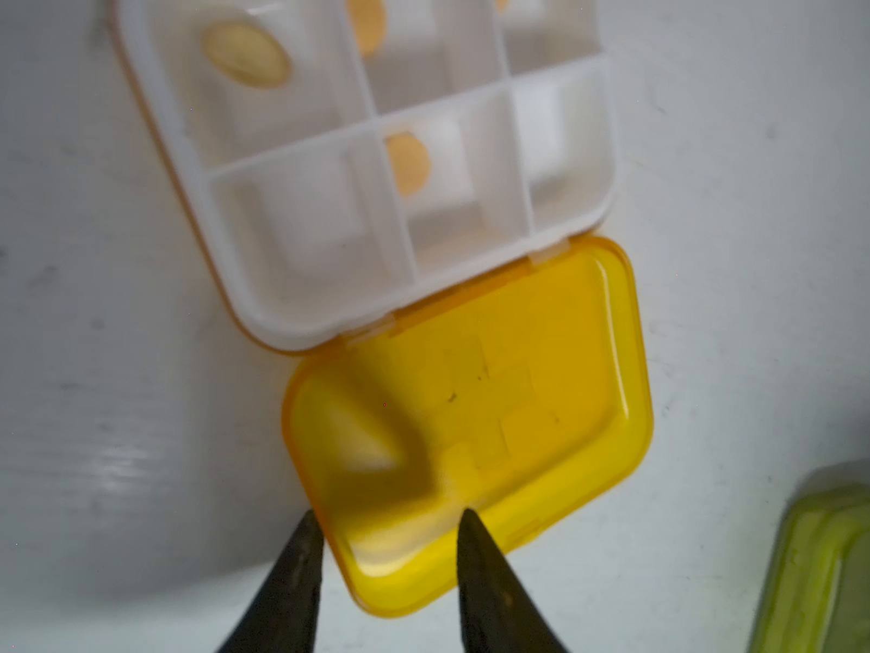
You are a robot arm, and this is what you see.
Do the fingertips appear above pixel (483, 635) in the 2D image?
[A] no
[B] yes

B

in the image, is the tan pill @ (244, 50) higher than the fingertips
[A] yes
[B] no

A

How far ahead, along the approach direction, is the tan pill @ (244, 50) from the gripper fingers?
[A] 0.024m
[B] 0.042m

A

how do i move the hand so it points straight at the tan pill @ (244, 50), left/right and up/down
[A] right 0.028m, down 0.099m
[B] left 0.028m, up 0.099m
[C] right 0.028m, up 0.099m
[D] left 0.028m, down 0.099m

B

